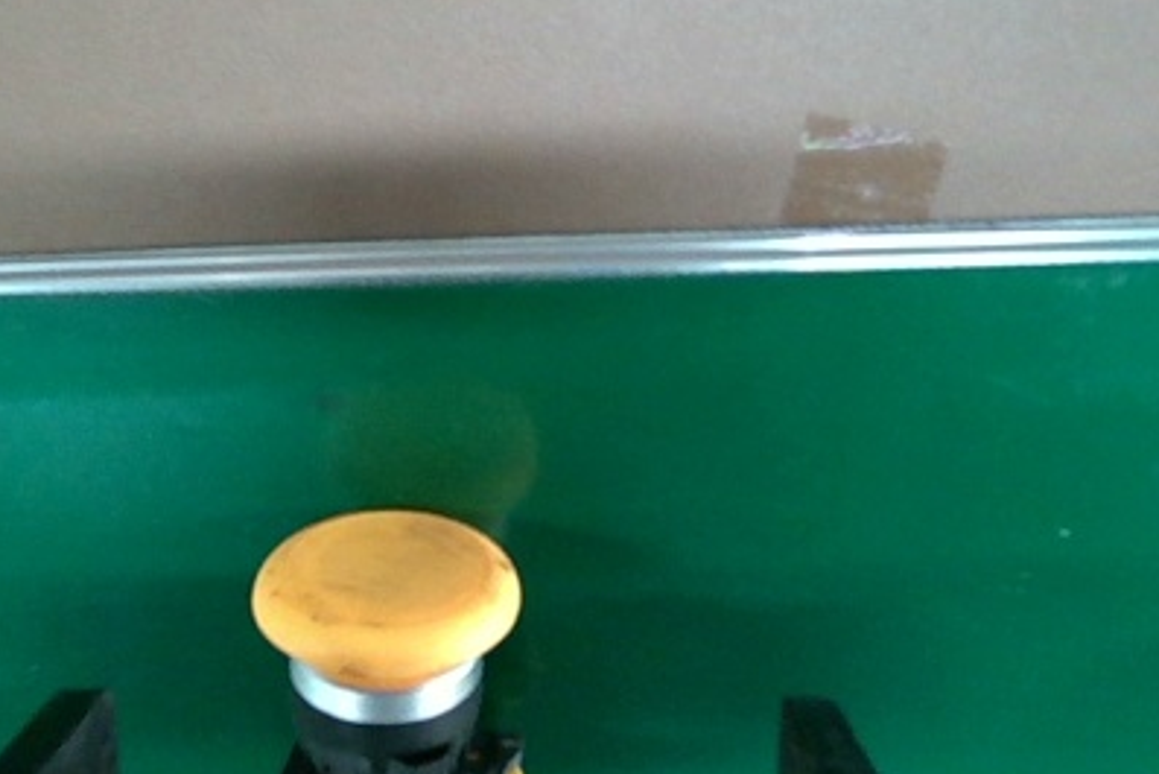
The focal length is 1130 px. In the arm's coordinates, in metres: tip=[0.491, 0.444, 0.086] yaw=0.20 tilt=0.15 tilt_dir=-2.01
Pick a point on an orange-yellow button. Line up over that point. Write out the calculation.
Orange-yellow button: pixel (389, 603)
Spot straight below the gripper: (461, 713)
Gap right in the picture ≈ -0.011 m
Gap up in the picture ≈ 0.017 m
Picture right, in the arm's axes = (cos(yaw), sin(yaw)) = (cos(0.20), sin(0.20)) = (0.980, 0.199)
Picture up, in the arm's axes = (-sin(yaw), cos(yaw)) = (-0.199, 0.980)
Move = gap right × picture right + gap up × picture up = -0.011 × (0.980, 0.199) + 0.017 × (-0.199, 0.980) = (-0.014, 0.014) m
Goal = tip + move = (0.491, 0.444) + (-0.014, 0.014) = (0.477, 0.458) m
Length of the move = √((-0.014)² + 0.014²) = 0.01980 m
Lined up already (within 0.02 m)? 0.01980 < 0.02, so yes
